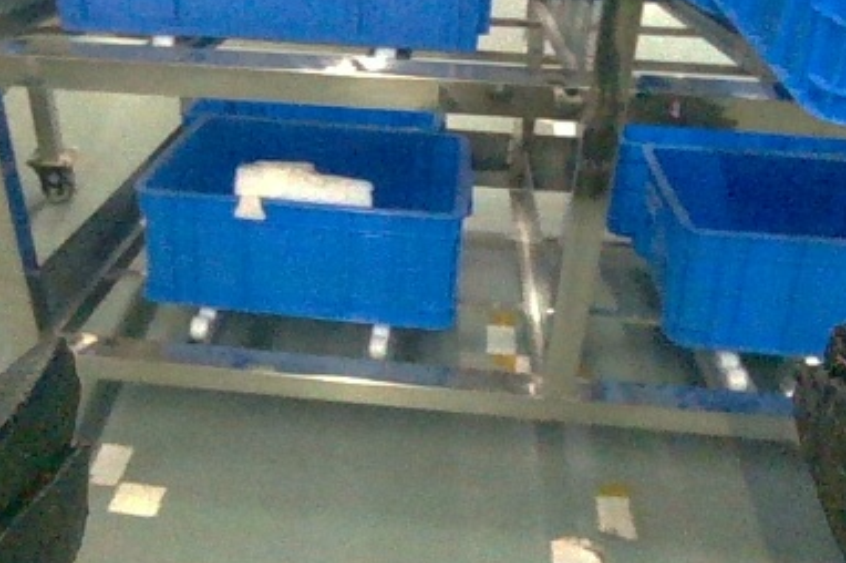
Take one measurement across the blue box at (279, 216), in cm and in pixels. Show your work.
Physical span ≈ 40.2 cm
Edge pixels: (141, 203), (460, 233)
Apparent span = √((460 - 141)² + (233 - 203)²) = 320 px
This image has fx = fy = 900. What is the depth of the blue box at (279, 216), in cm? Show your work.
Depth = focal length · physical span / apparent span = 900 · 40.2 / 320 = 113.1 cm
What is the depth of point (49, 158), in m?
1.765
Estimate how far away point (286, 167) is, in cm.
111.7
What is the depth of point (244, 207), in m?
1.109
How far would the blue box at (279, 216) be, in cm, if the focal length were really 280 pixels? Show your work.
Depth = focal length · physical span / apparent span = 280 · 40.2 / 320 = 35.2 cm
